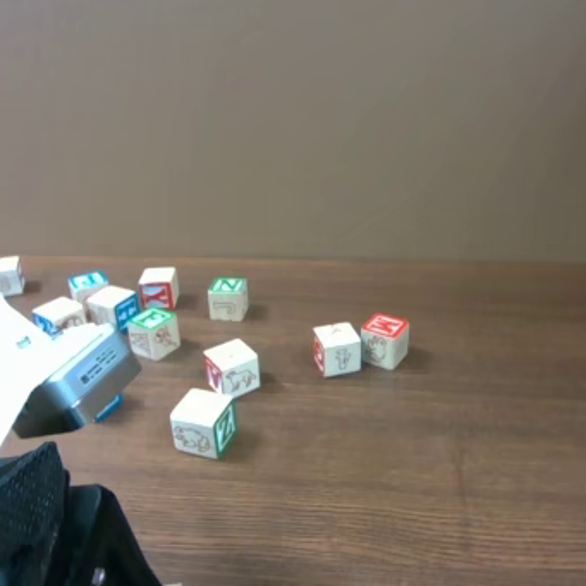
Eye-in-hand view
In which direction, leftward or rightward from the camera, would a sideways sweep of the pale cube at pixel (152, 327) bring it into contact with the ball cube at pixel (384, 334)?

rightward

If the box drawn around the ball cube at pixel (384, 334) is expanded until it covers the pale cube at pixel (152, 327) too, which vertical edge of the box stays where it was, the right or left one?

right

